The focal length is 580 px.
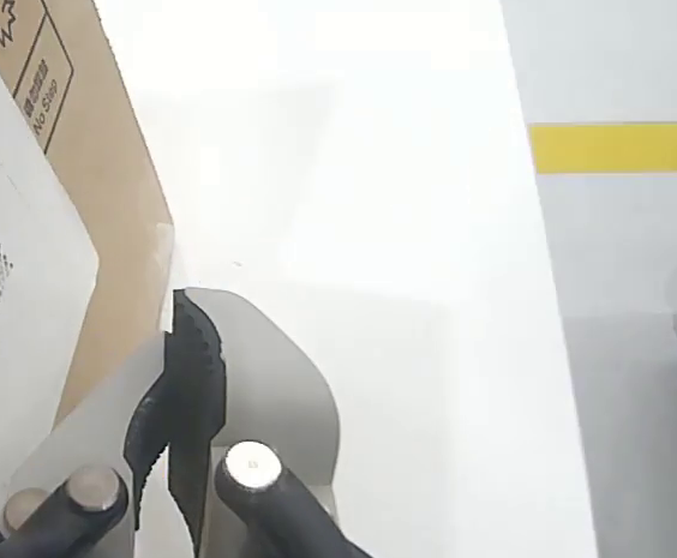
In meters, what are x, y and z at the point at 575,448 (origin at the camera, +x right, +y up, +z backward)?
(0.071, -0.053, -0.195)

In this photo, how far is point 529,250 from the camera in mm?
232

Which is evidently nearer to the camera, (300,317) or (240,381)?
(240,381)

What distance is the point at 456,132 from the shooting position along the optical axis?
259mm

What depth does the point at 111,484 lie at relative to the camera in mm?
78

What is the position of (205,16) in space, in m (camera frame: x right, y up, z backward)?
(-0.068, 0.132, -0.295)

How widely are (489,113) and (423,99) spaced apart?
2.7 centimetres

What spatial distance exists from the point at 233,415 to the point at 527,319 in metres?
0.146

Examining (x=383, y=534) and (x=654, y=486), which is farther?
(x=654, y=486)

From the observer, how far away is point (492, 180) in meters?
0.248

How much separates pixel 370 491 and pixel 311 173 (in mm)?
129

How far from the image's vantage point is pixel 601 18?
48.81 inches

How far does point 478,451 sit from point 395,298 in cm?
6.0

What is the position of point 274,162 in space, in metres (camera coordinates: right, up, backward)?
(-0.029, 0.048, -0.250)

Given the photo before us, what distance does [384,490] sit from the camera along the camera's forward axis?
0.184 m

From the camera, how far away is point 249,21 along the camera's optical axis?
293 mm

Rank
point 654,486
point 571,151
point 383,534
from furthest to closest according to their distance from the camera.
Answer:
point 571,151 → point 654,486 → point 383,534

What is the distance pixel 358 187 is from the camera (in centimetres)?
24.4

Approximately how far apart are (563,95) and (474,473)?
1.075 metres

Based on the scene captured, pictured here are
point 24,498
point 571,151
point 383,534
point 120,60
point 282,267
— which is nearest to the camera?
point 24,498

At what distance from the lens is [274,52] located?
11.08 inches

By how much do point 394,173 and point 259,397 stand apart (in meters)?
0.165
